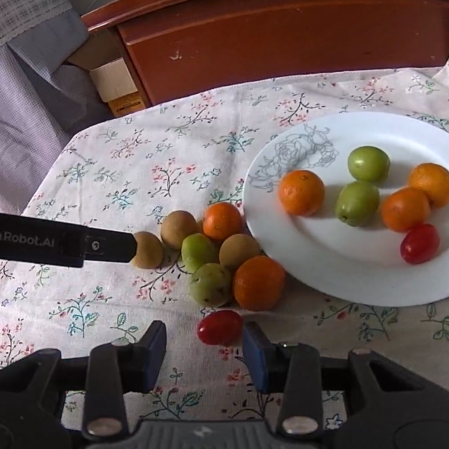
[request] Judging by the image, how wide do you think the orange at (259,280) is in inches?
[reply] 1.1
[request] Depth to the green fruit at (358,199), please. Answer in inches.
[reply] 7.8
